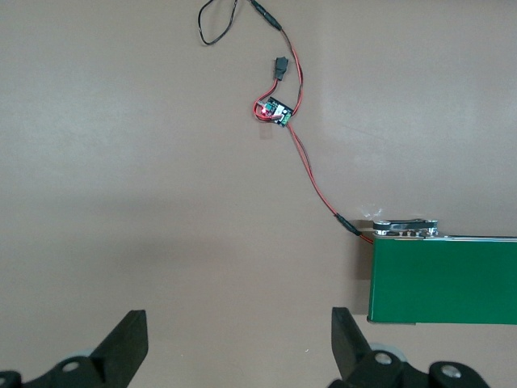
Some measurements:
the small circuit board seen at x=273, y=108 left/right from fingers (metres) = right by 0.031
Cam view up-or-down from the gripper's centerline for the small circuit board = up
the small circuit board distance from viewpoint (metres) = 0.551
